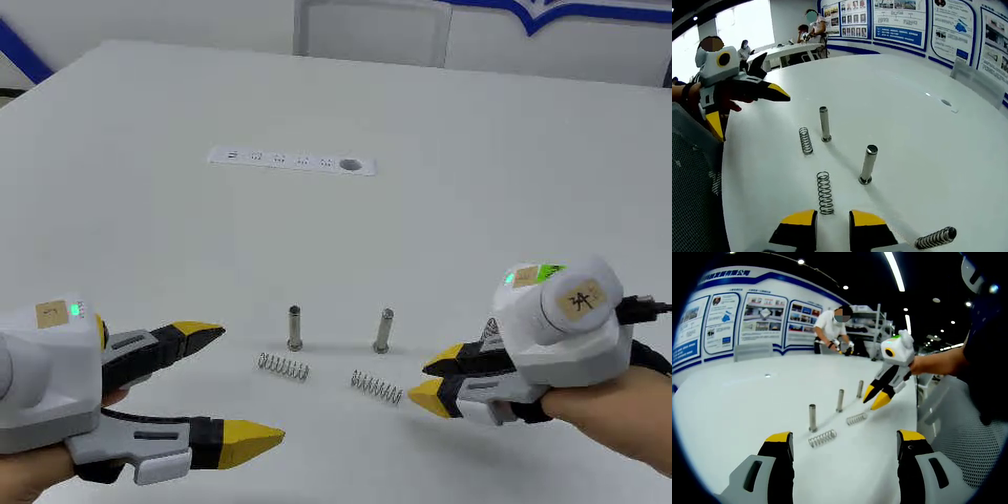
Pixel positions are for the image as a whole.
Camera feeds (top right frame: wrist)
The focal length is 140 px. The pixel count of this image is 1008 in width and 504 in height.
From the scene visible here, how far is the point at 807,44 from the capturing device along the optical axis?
201.7 centimetres

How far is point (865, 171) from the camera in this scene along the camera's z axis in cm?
15.2

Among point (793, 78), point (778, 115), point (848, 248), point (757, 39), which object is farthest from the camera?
point (757, 39)

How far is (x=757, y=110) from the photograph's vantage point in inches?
12.83

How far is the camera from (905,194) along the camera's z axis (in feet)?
0.49

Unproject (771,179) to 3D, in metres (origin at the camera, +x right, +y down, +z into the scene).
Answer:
(-0.094, 0.071, 0.168)

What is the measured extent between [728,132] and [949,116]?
1.829 feet

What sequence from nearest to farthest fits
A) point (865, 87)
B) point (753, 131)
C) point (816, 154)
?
point (816, 154) < point (753, 131) < point (865, 87)

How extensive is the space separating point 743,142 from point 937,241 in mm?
323

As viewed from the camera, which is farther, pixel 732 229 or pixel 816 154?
pixel 816 154

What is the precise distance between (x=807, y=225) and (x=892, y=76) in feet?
1.86

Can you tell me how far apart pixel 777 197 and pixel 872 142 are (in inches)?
6.41

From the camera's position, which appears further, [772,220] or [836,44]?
[836,44]

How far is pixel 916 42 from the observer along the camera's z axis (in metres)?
1.73

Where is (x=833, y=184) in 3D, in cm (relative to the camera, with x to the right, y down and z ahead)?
(-0.8, 7.2, 16.5)

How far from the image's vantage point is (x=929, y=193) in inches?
5.73

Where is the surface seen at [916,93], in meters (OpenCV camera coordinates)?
(0.236, -0.106, 0.390)

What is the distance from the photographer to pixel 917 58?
1850 mm

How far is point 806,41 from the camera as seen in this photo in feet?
7.50

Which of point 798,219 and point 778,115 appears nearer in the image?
point 798,219

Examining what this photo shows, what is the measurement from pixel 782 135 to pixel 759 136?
0.05m

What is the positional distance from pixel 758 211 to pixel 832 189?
0.325 feet

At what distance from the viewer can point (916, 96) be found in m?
0.38
